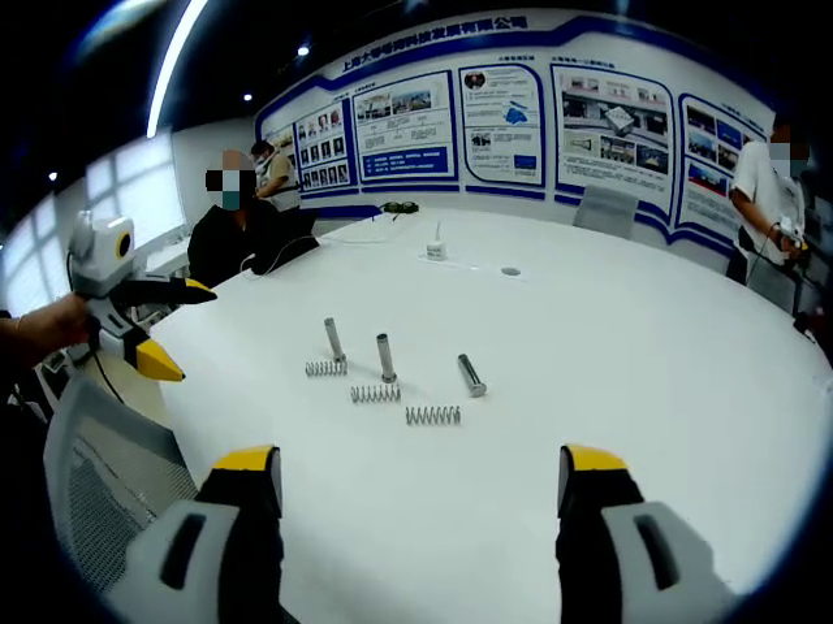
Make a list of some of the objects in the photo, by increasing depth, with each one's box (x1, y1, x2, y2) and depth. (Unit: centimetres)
1. metal spring: [405, 406, 461, 425], 25.0 cm
2. silver metal pin: [458, 354, 487, 398], 26.6 cm
3. metal spring: [350, 385, 401, 403], 28.2 cm
4. silver metal pin: [376, 333, 397, 384], 29.4 cm
5. silver metal pin: [324, 317, 346, 361], 30.4 cm
6. metal spring: [305, 360, 348, 377], 32.0 cm
7. small white bottle: [426, 222, 446, 261], 57.8 cm
8. black laptop: [251, 208, 319, 276], 71.4 cm
9. grey mesh chair: [573, 186, 638, 239], 126.0 cm
10. blue white wall poster: [459, 65, 543, 186], 160.2 cm
11. blue white wall poster: [353, 72, 457, 182], 212.3 cm
12. blue white wall poster: [295, 101, 351, 191], 265.8 cm
13. blue white wall poster: [264, 125, 298, 170], 299.1 cm

